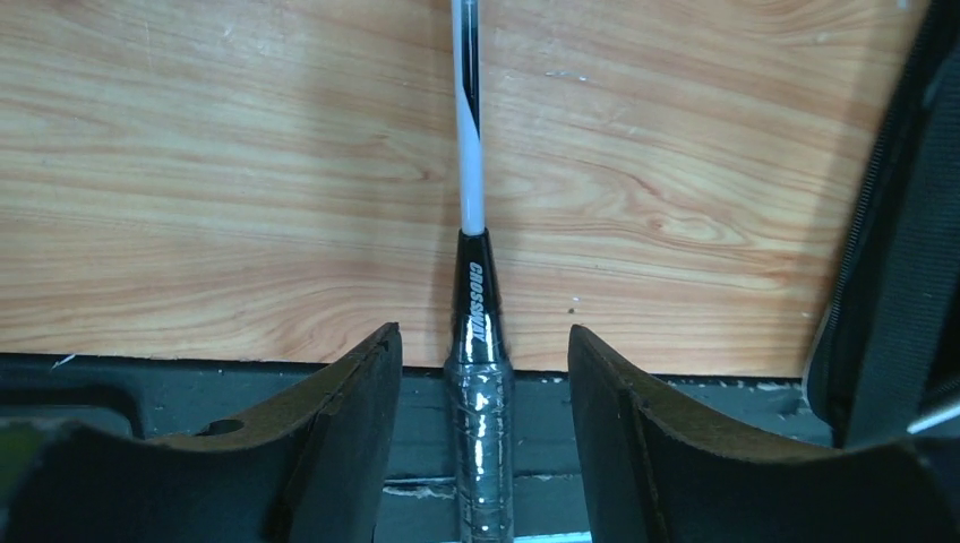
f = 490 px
the black webbing strap at (x=922, y=270) L/R: Right
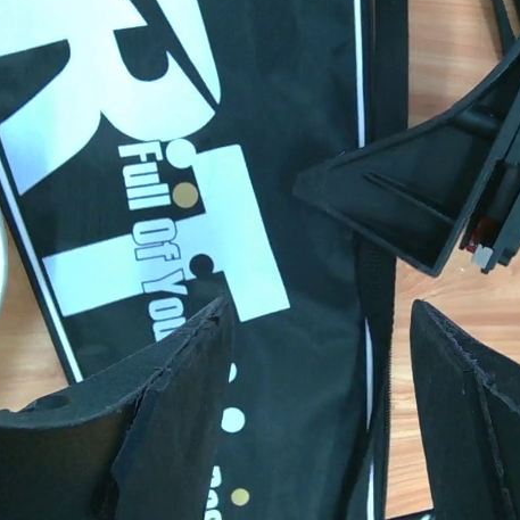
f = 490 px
the bag at (x=165, y=88) L/R: Left
